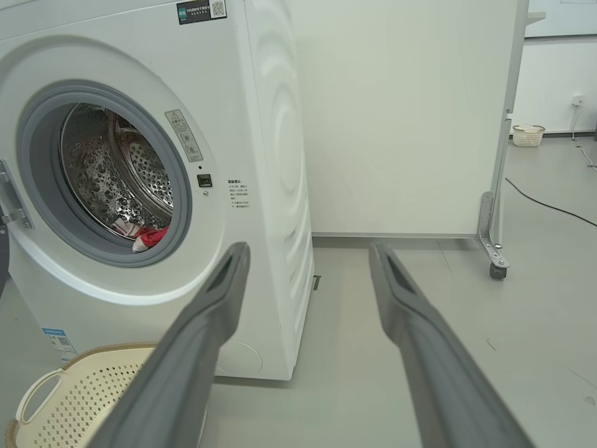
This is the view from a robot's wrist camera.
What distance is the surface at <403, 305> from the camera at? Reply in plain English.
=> The range from the camera to the surface at <403, 305> is 3.4 inches.
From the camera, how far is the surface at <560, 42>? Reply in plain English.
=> From where the picture was taken, the surface at <560, 42> is about 100.2 inches away.
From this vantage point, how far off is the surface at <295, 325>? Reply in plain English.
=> The depth of the surface at <295, 325> is 27.0 inches.
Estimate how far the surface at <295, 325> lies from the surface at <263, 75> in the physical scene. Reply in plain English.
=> The 3D distance between the surface at <263, 75> and the surface at <295, 325> comes to 19.7 inches.
